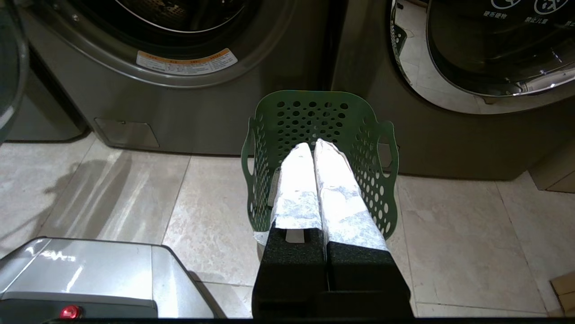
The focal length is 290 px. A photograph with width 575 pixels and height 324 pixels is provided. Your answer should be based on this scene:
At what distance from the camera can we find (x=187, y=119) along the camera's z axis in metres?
0.831

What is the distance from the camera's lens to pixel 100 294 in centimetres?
47.4

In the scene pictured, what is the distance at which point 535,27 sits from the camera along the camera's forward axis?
0.544 metres

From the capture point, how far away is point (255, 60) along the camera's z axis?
68.9 centimetres

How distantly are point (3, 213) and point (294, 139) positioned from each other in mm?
864

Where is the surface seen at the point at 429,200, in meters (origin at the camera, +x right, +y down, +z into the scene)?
(0.453, 0.123, 0.929)

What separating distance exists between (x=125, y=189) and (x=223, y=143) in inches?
13.02

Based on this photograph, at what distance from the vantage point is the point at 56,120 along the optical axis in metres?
0.896

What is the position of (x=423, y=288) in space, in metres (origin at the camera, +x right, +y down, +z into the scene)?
(0.361, 0.339, 0.766)

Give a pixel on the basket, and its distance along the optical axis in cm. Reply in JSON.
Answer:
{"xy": [315, 112], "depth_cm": 76.3}

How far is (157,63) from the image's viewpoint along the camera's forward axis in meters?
0.718

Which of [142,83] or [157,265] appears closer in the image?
[157,265]

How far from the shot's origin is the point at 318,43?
0.661 metres

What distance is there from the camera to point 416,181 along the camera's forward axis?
968 millimetres

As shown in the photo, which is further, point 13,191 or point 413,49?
point 13,191

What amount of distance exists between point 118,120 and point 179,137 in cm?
17.5

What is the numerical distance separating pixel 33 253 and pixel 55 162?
21.52 inches
